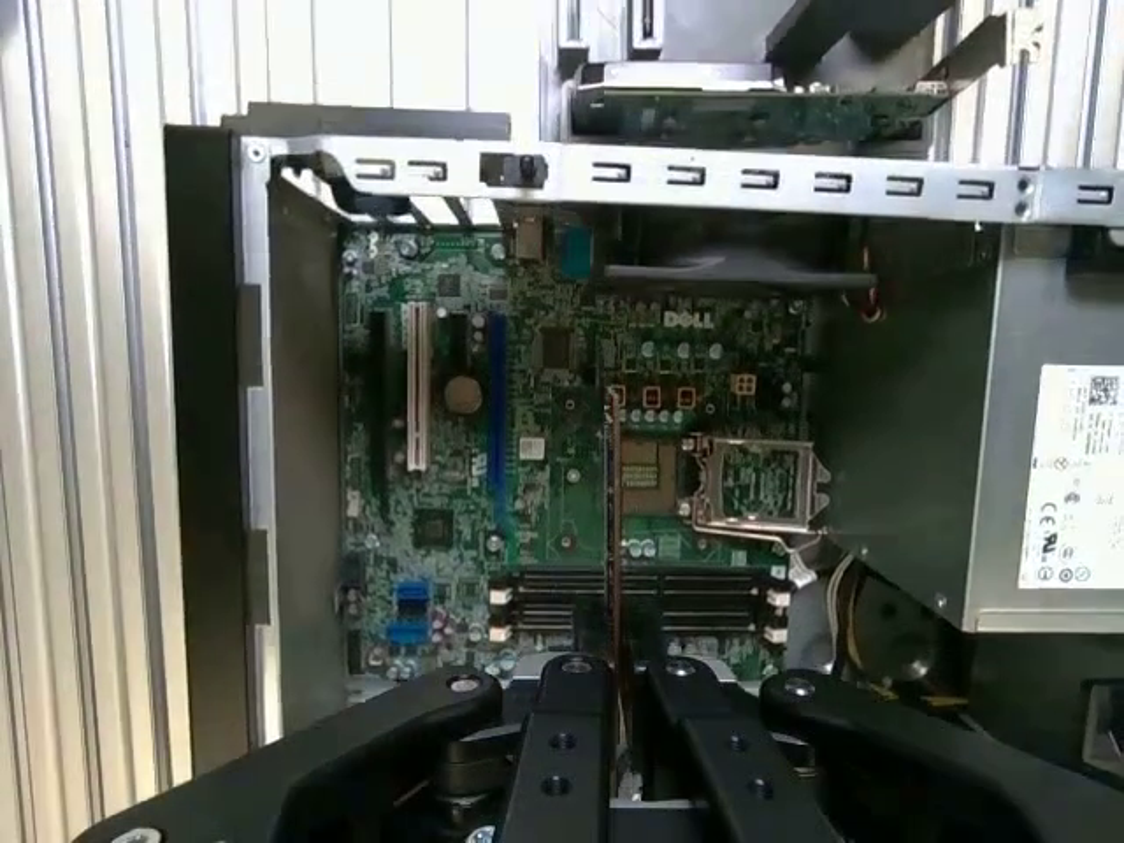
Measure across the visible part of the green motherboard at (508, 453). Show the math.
True size ≈ 24.3 cm
Endpoints: (343, 453), (799, 453)
Apparent size = 799 − 343 = 456 px
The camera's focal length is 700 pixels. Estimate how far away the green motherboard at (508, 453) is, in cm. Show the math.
Distance = focal length × true size / apparent size = 700 × 24.3 / 456 = 37.3 cm
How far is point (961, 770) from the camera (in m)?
0.08
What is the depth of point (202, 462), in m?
0.21
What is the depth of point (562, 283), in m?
0.36
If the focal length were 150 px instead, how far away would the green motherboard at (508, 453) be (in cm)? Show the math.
Distance = focal length × true size / apparent size = 150 × 24.3 / 456 = 8.0 cm
